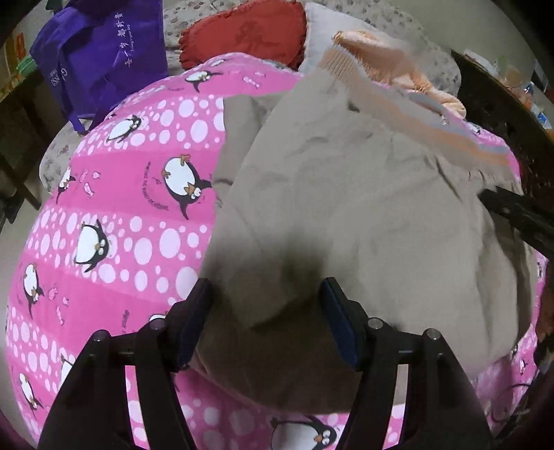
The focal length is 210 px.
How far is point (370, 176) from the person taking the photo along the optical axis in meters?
0.133

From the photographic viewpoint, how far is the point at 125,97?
314mm

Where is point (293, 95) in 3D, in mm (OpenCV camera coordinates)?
(19, -94, 132)

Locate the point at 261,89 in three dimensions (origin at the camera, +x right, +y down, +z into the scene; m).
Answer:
(-0.005, -0.143, 0.191)

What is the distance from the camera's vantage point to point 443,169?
0.132 m

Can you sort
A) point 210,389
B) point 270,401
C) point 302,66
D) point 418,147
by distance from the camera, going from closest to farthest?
point 270,401 → point 210,389 → point 418,147 → point 302,66

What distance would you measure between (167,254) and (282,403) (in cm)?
13.2

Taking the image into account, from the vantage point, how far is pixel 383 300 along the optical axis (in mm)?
112

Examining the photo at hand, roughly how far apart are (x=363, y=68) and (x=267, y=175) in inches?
23.93

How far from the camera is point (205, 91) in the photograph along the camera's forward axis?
18.6cm

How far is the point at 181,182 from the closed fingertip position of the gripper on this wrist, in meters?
0.114

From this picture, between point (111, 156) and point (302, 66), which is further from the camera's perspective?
point (302, 66)

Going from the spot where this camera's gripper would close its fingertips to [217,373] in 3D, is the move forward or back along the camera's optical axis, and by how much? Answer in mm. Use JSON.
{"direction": "back", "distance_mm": 33}

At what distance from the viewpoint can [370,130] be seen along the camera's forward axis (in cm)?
14.2

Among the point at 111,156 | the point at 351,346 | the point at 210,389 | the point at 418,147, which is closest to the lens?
the point at 351,346

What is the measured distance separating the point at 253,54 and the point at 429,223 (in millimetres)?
622

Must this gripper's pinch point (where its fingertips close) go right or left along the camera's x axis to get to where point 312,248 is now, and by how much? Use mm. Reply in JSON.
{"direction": "right", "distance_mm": 27}

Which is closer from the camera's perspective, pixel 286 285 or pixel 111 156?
pixel 286 285

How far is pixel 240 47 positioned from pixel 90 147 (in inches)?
20.25

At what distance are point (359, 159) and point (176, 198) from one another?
5.93 inches

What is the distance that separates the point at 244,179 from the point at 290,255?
5.1cm

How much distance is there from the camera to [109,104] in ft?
0.870

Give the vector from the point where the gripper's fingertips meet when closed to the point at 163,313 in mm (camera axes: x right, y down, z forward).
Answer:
(-75, 29, 5)

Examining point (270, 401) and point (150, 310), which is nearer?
point (270, 401)

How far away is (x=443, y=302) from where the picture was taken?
10.2 cm

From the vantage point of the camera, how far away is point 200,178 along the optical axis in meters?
0.177

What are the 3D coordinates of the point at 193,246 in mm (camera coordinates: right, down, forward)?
(-56, 16, 157)
